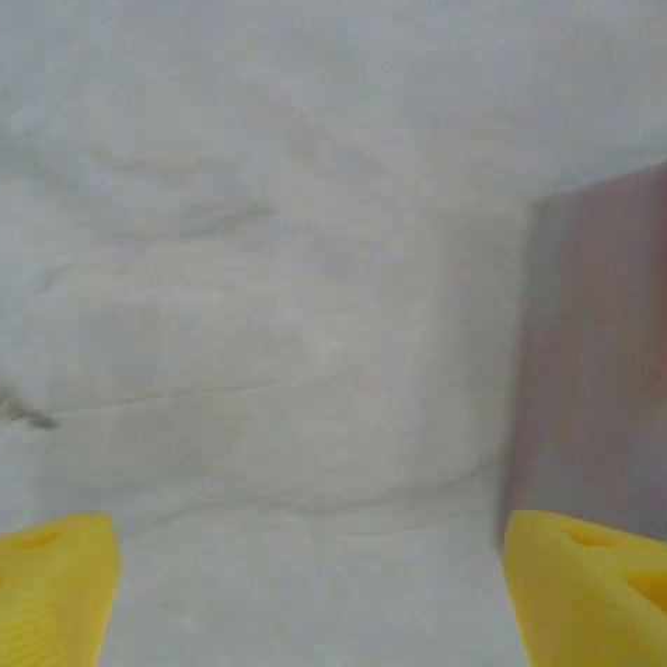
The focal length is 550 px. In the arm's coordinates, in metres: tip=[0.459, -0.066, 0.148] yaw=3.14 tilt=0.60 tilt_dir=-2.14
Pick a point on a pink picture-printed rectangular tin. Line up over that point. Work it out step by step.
Pink picture-printed rectangular tin: pixel (636, 435)
Where the gripper would land: (195, 438)
Offset right in the picture ≈ 0.140 m
Offset up in the picture ≈ 0.002 m
Picture right, in the arm's axes = (cos(yaw), sin(yaw)) = (cos(3.14), sin(3.14)) = (-1.000, 0.002)
Picture up, in the arm's axes = (-sin(yaw), cos(yaw)) = (-0.002, -1.000)
Move = offset right * picture right + offset up * picture up = 0.140 * (-1.000, 0.002) + 0.002 * (-0.002, -1.000) = (-0.140, -0.002) m
Target = tip + move = (0.459, -0.066) + (-0.140, -0.002) = (0.319, -0.068) m
Length of the move = sqrt((-0.140)^2 + (-0.002)^2) = 0.140 m
Already lined up (within 0.02 m)? 0.140 >= 0.02, so no
